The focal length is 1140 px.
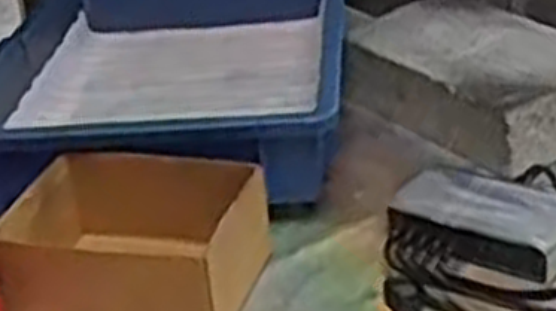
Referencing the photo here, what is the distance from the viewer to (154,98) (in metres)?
0.98

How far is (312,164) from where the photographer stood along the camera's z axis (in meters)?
0.80

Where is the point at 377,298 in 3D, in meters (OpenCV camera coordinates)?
(0.064, 0.091, 0.729)

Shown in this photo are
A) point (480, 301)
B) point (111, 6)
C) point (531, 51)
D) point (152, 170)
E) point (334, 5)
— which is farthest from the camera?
point (111, 6)

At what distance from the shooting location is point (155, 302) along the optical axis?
28.01 inches

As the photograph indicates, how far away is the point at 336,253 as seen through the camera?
77.7 centimetres

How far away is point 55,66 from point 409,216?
0.43 metres

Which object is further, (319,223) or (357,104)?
(357,104)

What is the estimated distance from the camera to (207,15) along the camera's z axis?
1.13 m

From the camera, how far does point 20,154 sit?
788 mm

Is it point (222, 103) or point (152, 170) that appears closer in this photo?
point (152, 170)

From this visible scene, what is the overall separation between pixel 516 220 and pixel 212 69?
39.0cm

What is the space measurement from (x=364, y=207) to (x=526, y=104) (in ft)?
0.49

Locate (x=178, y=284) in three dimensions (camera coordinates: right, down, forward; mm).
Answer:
(-60, 78, 701)

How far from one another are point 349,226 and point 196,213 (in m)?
0.11

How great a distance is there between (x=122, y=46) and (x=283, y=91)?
19.6 centimetres

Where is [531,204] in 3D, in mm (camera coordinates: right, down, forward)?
(172, 34, 763)

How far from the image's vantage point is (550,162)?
33.60 inches

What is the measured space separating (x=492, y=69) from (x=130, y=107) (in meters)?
0.30

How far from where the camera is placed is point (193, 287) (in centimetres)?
70.0

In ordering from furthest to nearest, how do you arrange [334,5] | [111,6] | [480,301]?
1. [111,6]
2. [334,5]
3. [480,301]

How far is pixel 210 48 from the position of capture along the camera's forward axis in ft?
3.55
